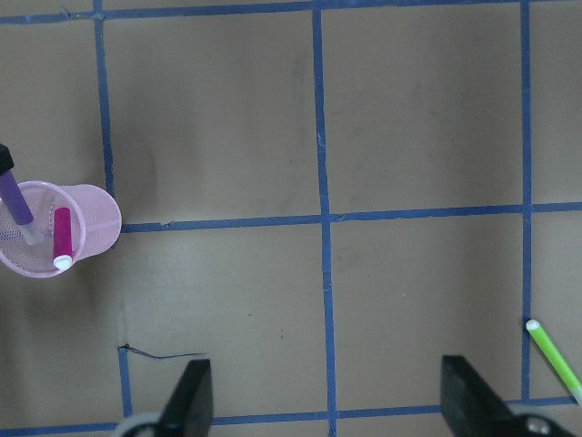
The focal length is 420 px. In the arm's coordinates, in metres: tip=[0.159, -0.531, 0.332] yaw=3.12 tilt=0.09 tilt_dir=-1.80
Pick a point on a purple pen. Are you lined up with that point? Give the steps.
Purple pen: at (11, 195)
Going straight down, the gripper lands at: (299, 262)
Error right in the picture ≈ -0.251 m
Error up in the picture ≈ 0.080 m
Picture right, in the arm's axes = (cos(yaw), sin(yaw)) = (cos(3.12), sin(3.12)) = (-1.000, 0.022)
Picture up, in the arm's axes = (-sin(yaw), cos(yaw)) = (-0.022, -1.000)
Move = error right × picture right + error up × picture up = -0.251 × (-1.000, 0.022) + 0.080 × (-0.022, -1.000) = (0.249, -0.086) m
New position = tip + move = (0.159, -0.531) + (0.249, -0.086) = (0.408, -0.617) m
Length of the move = √(0.249² + (-0.086)²) = 0.263 m
Lined up (within 0.02 m)? 0.263 ≥ 0.02, so no
